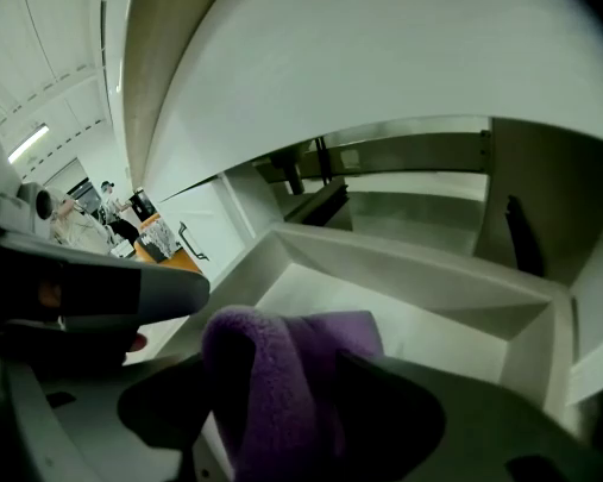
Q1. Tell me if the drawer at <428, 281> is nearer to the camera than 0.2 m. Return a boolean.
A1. True

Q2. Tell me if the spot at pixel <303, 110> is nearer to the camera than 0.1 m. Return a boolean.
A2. True

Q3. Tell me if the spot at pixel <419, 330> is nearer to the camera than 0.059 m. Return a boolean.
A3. False

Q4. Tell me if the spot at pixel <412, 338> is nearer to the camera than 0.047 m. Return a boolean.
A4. False

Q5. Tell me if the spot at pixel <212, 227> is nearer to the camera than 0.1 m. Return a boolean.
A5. False

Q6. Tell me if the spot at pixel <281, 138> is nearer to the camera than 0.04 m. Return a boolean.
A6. False

